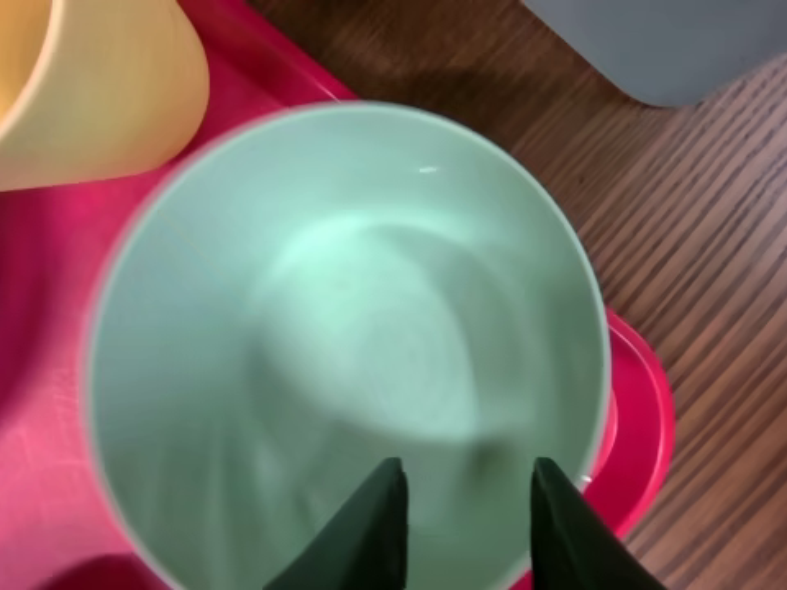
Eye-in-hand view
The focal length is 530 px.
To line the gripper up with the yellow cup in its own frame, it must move 0.067 meters up.
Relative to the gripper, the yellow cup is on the left.
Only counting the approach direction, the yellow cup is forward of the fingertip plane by 0.020 meters.
